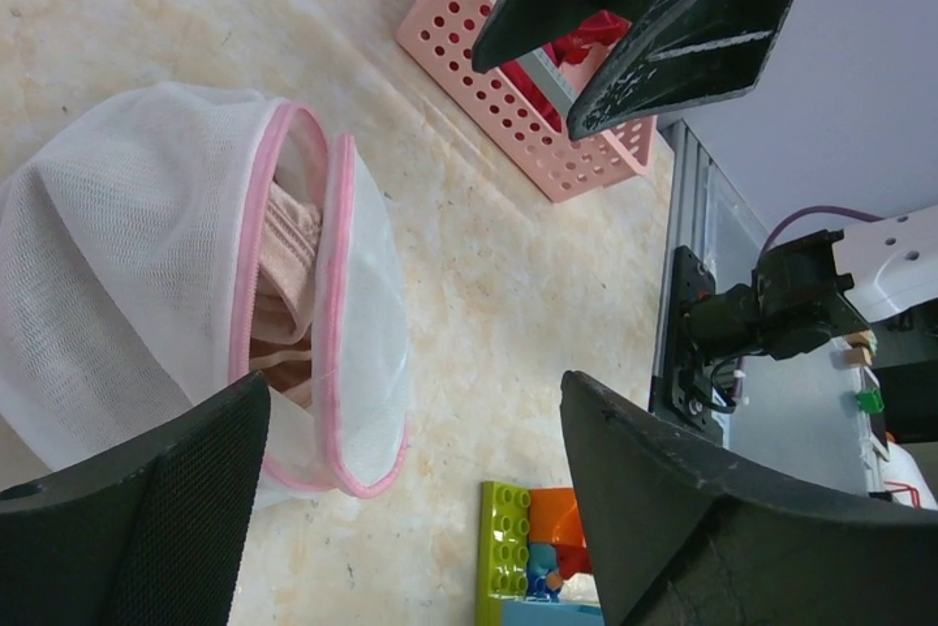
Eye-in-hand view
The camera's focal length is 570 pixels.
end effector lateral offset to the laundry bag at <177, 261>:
left: 7 cm
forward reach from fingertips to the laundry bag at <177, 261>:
3 cm
